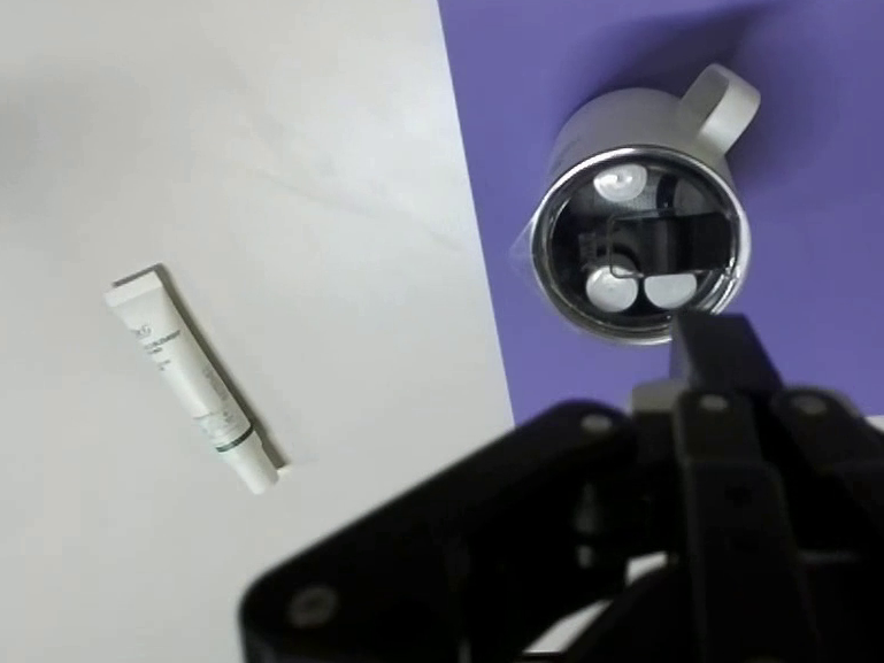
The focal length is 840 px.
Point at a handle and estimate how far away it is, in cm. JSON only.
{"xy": [720, 101], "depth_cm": 31.7}
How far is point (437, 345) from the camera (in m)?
0.464
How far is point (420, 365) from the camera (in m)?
0.471
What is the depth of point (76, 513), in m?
0.535
